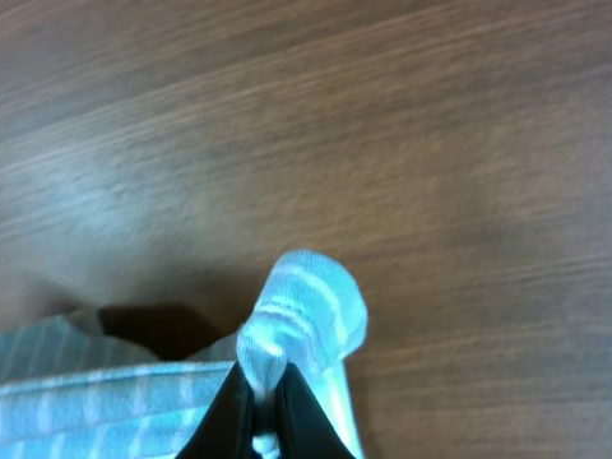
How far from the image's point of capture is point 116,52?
0.198 meters

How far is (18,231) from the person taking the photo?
215mm

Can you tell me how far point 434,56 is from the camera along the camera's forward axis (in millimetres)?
177

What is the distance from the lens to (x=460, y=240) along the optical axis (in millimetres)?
181

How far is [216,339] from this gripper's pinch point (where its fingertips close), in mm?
115

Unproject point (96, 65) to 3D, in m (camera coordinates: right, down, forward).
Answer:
(-0.107, -0.083, 0.200)

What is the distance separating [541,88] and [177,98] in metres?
0.158

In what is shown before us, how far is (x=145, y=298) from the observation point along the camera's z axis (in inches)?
8.11

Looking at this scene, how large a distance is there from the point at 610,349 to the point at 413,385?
7.8 centimetres

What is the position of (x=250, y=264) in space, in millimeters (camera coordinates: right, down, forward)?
(-27, 17, 196)

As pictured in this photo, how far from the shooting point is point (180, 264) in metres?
0.202

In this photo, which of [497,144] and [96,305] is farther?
[96,305]

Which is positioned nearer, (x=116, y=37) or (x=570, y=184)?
(x=570, y=184)

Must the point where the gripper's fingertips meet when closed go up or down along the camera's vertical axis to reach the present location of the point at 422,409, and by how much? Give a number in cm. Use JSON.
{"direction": "down", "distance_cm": 4.6}

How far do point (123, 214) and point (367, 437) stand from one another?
161mm

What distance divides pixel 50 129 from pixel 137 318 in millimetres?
110

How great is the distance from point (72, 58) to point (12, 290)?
13.2 centimetres

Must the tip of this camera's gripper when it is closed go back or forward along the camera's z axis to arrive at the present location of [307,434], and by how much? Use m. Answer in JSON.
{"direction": "back", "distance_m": 0.033}

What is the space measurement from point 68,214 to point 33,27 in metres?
0.100

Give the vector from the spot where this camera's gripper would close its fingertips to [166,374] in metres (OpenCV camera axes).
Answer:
(-0.049, 0.024, 0.069)

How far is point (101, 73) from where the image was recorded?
0.200 meters

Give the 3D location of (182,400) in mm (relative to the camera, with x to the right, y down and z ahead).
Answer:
(-50, 69, 162)

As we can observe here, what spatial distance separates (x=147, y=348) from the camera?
207mm

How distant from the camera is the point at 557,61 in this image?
0.170 metres
